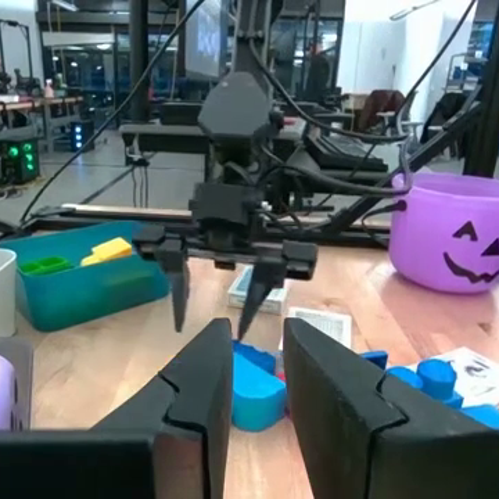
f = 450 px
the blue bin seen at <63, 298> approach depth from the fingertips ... 31.3 cm
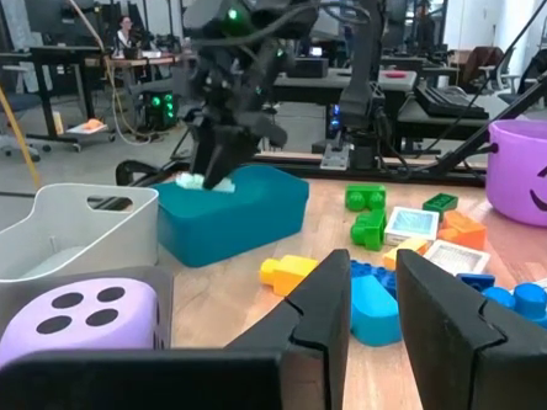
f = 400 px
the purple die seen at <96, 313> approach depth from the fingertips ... 10.7 cm
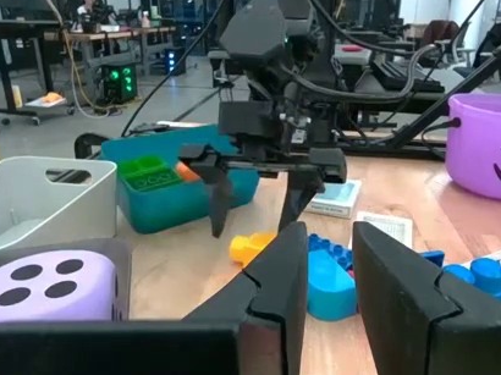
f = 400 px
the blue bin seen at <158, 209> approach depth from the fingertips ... 31.3 cm
